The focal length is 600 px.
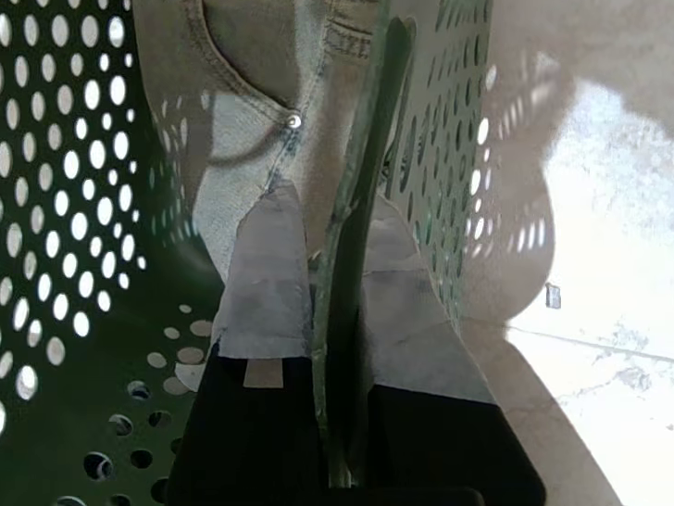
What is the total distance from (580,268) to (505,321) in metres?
0.068

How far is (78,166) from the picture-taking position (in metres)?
0.256

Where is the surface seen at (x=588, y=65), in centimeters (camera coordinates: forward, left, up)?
(41.7, -16.7, 12.6)

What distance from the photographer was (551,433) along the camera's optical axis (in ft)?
1.652

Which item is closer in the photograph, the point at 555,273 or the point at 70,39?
the point at 70,39

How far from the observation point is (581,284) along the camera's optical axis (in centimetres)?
46.4

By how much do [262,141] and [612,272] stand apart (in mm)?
273

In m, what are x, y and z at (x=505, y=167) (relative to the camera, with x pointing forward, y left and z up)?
(0.452, -0.122, 0.063)

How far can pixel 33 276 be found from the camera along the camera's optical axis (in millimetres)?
232

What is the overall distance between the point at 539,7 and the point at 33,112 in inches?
13.00

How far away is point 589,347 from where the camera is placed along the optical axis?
0.475m

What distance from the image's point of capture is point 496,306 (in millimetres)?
484

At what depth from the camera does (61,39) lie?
0.774 feet

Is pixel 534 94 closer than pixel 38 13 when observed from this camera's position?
No

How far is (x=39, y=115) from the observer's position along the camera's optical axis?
0.226m

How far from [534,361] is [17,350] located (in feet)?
1.268

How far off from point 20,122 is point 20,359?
0.094 meters

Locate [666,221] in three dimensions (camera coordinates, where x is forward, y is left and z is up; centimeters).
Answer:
(43.7, -22.4, 2.2)

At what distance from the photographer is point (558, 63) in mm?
421

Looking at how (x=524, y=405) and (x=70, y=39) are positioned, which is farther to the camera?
(x=524, y=405)

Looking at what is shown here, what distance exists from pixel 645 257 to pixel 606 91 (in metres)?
0.120
